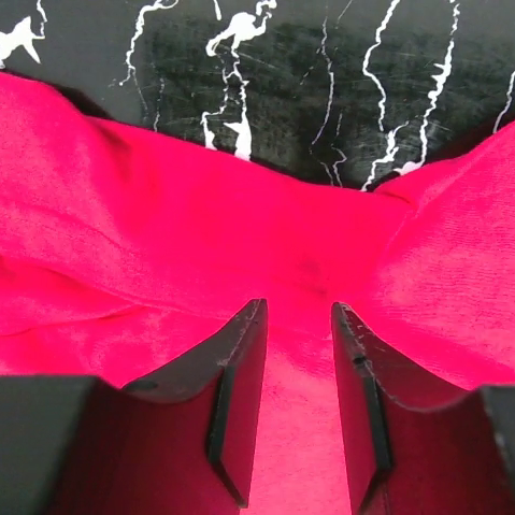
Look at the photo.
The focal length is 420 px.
> How far sideways must you move the gripper to be aligned with the red cloth seen at <115, 240>? Give it in centimeters. Just the number. Positive means left.
6.7
> What depth does the camera see the red cloth seen at <115, 240> at? Give it in centimeters. Just the number.
15.2
